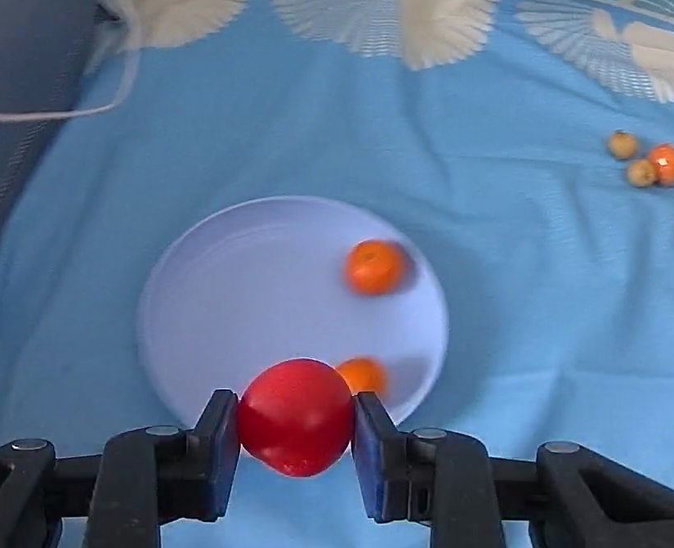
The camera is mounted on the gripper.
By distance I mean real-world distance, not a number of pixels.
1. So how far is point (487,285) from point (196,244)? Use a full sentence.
Measured in 3D, the distance from point (487,285) to point (196,244) is 21.5cm.
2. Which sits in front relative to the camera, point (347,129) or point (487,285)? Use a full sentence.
Measured from the camera, the closer of point (347,129) and point (487,285) is point (487,285).
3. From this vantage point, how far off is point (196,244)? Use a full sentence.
Point (196,244) appears at a camera distance of 42.4cm.
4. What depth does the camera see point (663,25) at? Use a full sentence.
The scene depth at point (663,25) is 64.3cm.
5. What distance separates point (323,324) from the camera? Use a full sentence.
The range from the camera to point (323,324) is 41.3cm.
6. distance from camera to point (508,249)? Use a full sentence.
The camera's distance to point (508,249) comes out to 46.9cm.
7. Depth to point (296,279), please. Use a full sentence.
The camera's distance to point (296,279) comes out to 43.1cm.
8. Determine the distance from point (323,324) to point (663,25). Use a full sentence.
Between point (323,324) and point (663,25), the distance is 59.3cm.
